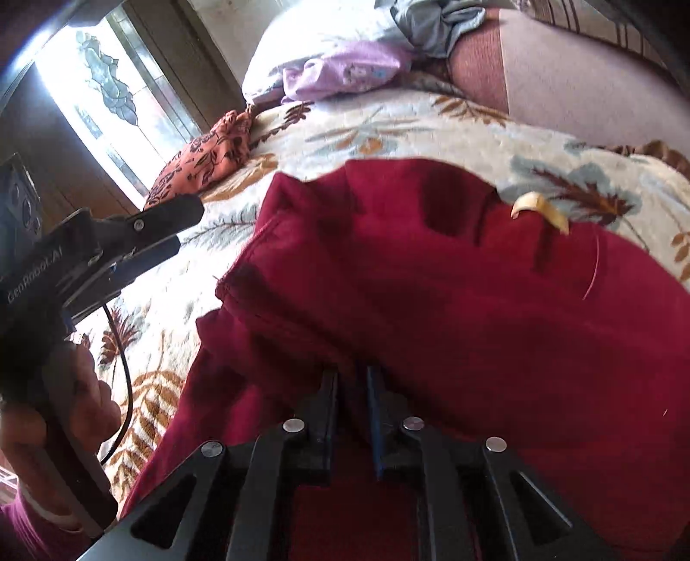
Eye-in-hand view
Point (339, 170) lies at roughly 18.0 centimeters from the camera.
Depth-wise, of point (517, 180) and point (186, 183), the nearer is point (517, 180).
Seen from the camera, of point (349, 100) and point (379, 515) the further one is point (349, 100).
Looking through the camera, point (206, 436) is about 13.1 centimeters away.
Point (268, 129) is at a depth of 41.8 centimeters.
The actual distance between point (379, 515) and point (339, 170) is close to 21.4 centimeters.
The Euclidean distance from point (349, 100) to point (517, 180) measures 30.7 centimeters.
